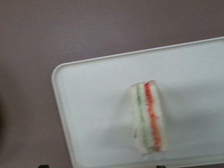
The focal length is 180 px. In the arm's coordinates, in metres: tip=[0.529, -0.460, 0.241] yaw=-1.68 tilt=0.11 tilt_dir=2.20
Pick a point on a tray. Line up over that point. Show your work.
Tray: pixel (92, 102)
Where the gripper would land: (120, 108)
Gap right in the image ≈ -0.059 m
Gap up in the image ≈ 0.013 m
Image right, in the arm's axes = (cos(yaw), sin(yaw)) = (cos(-1.68), sin(-1.68)) = (-0.109, -0.994)
Image up, in the arm's axes = (-sin(yaw), cos(yaw)) = (0.994, -0.109)
Move = gap right × image right + gap up × image up = -0.059 × (-0.109, -0.994) + 0.013 × (0.994, -0.109) = (0.019, 0.057) m
New position = tip + move = (0.529, -0.460) + (0.019, 0.057) = (0.548, -0.403) m
Length of the move = √(0.019² + 0.057²) = 0.060 m
Lined up already (within 0.02 m)? 0.060 ≥ 0.02, so no
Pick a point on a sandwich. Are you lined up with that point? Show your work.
Sandwich: pixel (149, 117)
Where the gripper would land: (120, 108)
Gap right in the image ≈ 0.057 m
Gap up in the image ≈ -0.004 m
Image right, in the arm's axes = (cos(yaw), sin(yaw)) = (cos(-1.68), sin(-1.68)) = (-0.109, -0.994)
Image up, in the arm's axes = (-sin(yaw), cos(yaw)) = (0.994, -0.109)
Move = gap right × image right + gap up × image up = 0.057 × (-0.109, -0.994) + (-0.004) × (0.994, -0.109) = (-0.010, -0.056) m
New position = tip + move = (0.529, -0.460) + (-0.010, -0.056) = (0.519, -0.516) m
Length of the move = √((-0.010)² + (-0.056)²) = 0.057 m
Lined up (within 0.02 m)? 0.057 ≥ 0.02, so no
